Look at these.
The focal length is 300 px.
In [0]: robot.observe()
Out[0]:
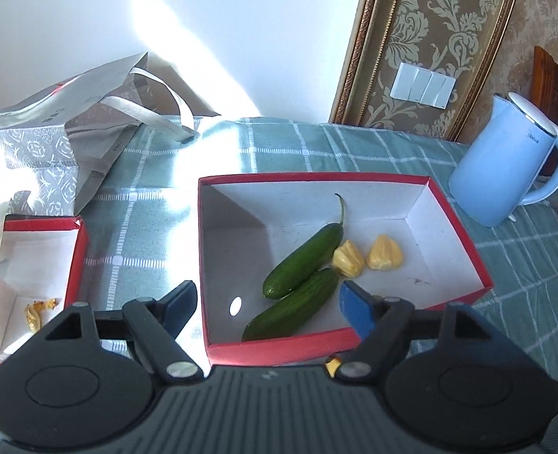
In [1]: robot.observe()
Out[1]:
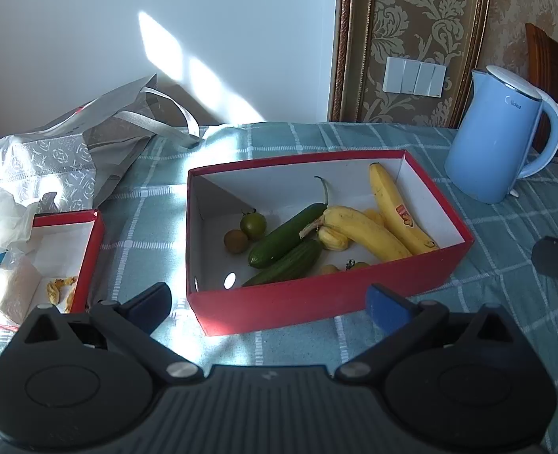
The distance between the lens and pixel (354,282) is 0.27 m.
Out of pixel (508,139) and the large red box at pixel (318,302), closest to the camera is the large red box at pixel (318,302).
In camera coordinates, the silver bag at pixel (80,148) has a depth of 0.35 m.
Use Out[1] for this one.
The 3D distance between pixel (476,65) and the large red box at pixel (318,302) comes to 0.75 m.
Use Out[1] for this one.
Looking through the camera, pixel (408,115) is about 0.68 m away.
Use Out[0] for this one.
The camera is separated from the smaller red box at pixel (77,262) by 0.28 m.
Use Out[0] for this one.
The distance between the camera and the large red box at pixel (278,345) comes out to 0.21 m.
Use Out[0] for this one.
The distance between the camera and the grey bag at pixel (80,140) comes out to 0.42 m.
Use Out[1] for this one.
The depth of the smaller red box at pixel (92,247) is 0.35 m.
